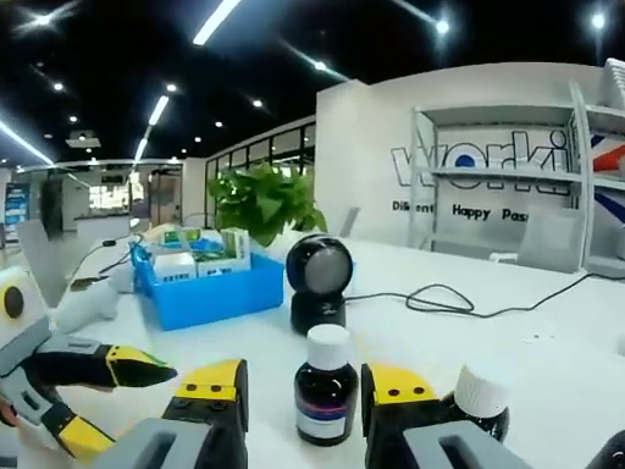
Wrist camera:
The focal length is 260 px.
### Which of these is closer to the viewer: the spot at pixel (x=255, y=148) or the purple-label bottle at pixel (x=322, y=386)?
The purple-label bottle at pixel (x=322, y=386), by the look of it.

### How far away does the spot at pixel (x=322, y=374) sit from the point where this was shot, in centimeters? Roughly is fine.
Roughly 15 cm.

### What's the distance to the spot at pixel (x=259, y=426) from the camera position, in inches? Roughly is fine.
It's roughly 7 in from the lens.

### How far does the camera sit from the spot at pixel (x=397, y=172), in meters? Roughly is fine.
Approximately 2.76 m.

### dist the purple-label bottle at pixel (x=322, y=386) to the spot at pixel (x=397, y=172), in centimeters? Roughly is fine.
Close to 289 cm.

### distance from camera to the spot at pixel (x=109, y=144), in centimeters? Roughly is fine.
Maybe 461 cm.

